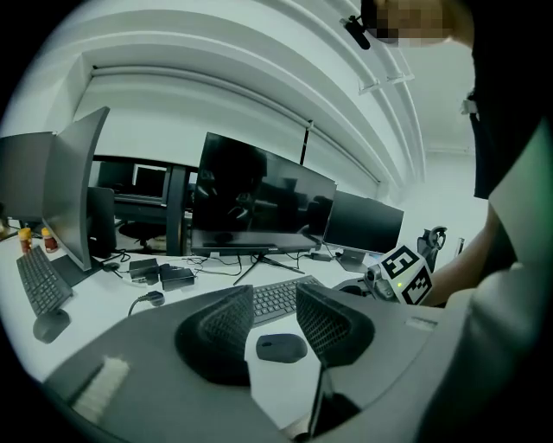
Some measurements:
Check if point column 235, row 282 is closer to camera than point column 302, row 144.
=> yes
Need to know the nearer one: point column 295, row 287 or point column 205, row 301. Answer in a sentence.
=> Looking at point column 295, row 287 and point column 205, row 301, the camera sits closer to point column 205, row 301.
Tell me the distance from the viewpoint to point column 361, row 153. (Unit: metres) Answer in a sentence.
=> From the lens, point column 361, row 153 is about 1.232 m away.
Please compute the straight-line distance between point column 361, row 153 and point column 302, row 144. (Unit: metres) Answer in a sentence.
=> Taking depth into account, point column 361, row 153 and point column 302, row 144 are 0.787 m apart.
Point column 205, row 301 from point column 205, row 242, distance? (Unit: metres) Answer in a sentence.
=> distance from point column 205, row 301 to point column 205, row 242 is roughly 0.371 m
